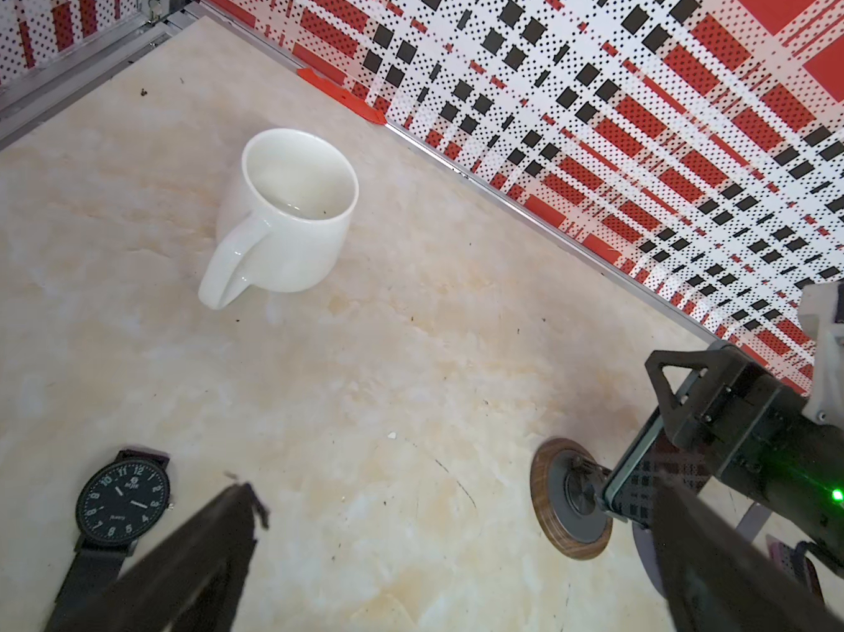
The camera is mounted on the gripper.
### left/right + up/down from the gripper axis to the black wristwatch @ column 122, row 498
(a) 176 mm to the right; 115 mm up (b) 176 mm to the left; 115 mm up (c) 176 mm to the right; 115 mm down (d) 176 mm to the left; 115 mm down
d

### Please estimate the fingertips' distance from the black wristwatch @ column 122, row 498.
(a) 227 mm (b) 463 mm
a

